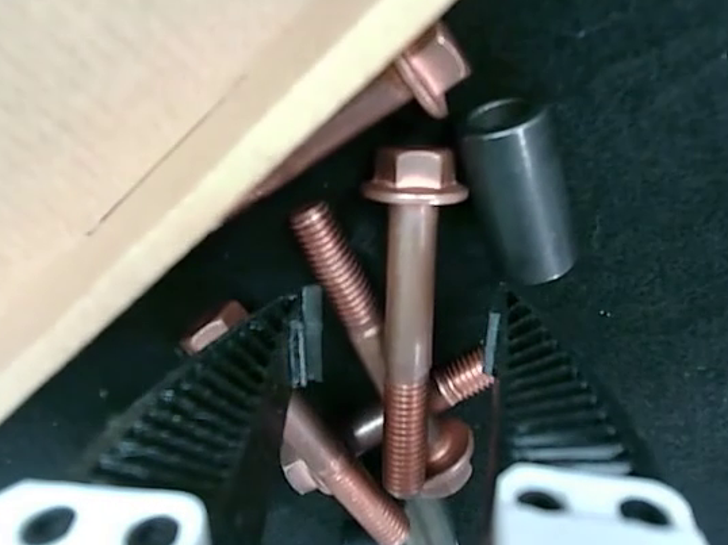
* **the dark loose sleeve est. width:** 1.8 cm
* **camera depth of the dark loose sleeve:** 11.9 cm
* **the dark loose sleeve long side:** 3.9 cm
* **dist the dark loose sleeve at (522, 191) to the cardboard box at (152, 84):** 7.3 cm
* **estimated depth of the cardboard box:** 11.6 cm
